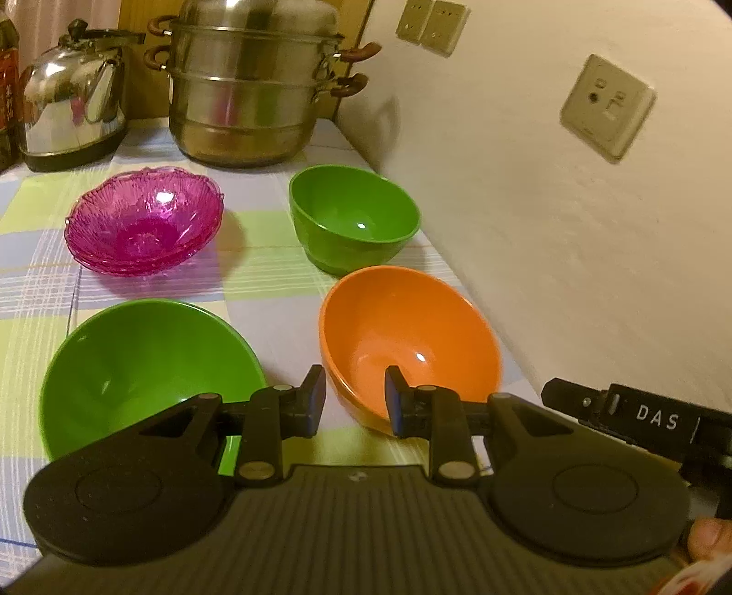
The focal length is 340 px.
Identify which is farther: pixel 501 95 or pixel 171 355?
pixel 501 95

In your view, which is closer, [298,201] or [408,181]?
[298,201]

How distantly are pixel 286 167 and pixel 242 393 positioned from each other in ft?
1.405

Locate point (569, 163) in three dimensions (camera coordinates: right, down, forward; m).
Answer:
(0.225, -0.134, 0.294)

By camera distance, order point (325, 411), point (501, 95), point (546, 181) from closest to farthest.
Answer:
point (325, 411) < point (546, 181) < point (501, 95)

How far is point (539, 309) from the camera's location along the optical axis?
0.352m

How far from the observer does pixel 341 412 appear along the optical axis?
0.279 metres

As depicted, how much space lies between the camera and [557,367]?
33.3 centimetres

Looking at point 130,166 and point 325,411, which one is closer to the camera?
point 325,411

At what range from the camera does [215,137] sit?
0.436 m

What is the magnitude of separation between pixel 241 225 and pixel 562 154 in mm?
388

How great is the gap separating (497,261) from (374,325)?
19.6 cm

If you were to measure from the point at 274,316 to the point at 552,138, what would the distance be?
1.164ft

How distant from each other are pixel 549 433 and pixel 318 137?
0.689 m

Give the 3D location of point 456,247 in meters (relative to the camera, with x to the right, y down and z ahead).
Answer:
(0.139, -0.059, 0.465)

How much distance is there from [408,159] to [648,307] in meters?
0.427

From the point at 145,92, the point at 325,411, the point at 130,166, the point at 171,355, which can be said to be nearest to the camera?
the point at 171,355

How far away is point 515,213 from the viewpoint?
37.0cm

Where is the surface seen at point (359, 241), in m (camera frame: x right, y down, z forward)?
(0.002, -0.045, 0.322)

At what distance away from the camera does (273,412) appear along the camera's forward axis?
8.5cm

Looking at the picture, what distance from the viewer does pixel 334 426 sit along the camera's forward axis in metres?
0.268

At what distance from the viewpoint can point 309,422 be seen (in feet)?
0.312

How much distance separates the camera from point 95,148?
1.328ft
